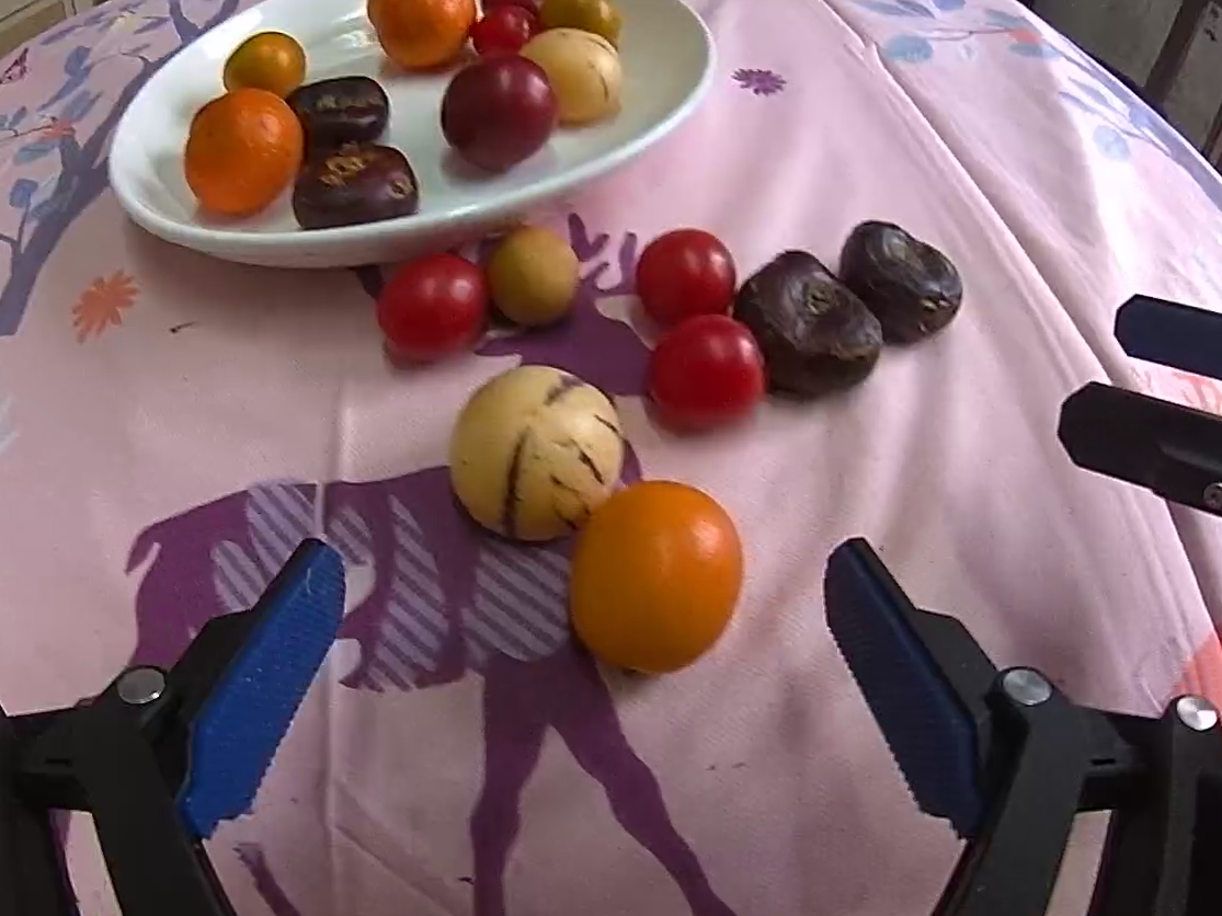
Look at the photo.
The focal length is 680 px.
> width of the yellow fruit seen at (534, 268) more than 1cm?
yes
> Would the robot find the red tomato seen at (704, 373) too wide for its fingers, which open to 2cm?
yes
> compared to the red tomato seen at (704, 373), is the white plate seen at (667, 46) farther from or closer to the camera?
farther
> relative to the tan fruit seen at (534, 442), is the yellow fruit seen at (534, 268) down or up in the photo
up
